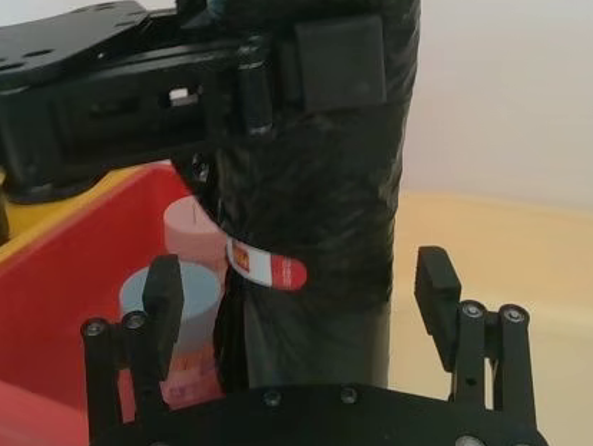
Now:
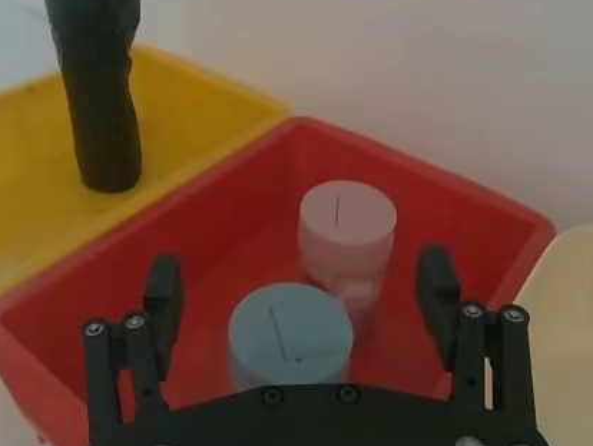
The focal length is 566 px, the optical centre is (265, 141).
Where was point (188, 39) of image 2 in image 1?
hidden
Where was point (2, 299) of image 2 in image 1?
out of view
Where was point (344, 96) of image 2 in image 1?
hidden
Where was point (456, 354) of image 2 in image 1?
on the gripper
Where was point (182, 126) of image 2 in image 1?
hidden
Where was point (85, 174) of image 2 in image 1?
out of view
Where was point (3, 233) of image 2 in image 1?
out of view
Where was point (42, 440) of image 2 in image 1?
out of view
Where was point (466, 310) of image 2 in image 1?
on the gripper
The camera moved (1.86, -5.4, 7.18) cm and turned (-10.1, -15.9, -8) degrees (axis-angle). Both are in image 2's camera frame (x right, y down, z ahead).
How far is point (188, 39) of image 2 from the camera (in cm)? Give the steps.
Match in image 1: hidden, so can't triangulate
Depth ~ 56.2 cm
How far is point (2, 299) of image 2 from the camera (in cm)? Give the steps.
Match in image 1: out of view, so can't triangulate
Depth ~ 26.3 cm
